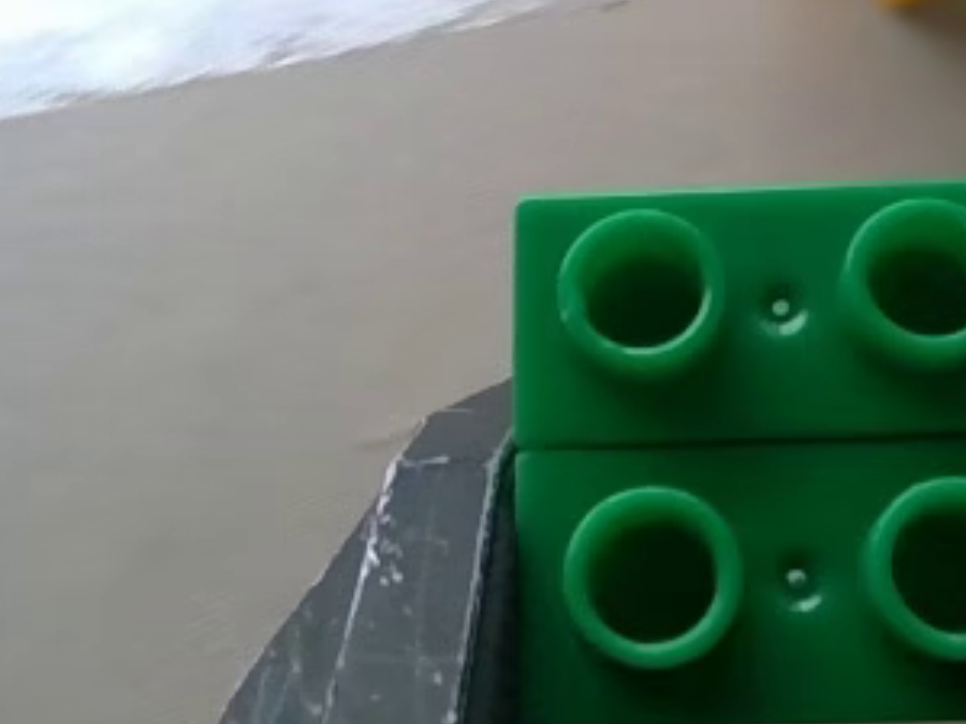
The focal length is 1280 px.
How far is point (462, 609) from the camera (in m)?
0.065
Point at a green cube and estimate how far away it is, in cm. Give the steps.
Pixel: (829, 310)
Edge pixels: (779, 191), (789, 439)
Size in pixels = sqrt((789 - 779)**2 + (439 - 191)**2) = 248 px
True size ~ 1.5 cm
Depth = focal length * true size / size in pixels = 1280 * 1.5 / 248 = 7.7 cm
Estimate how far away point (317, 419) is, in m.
0.135
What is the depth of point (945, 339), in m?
0.073
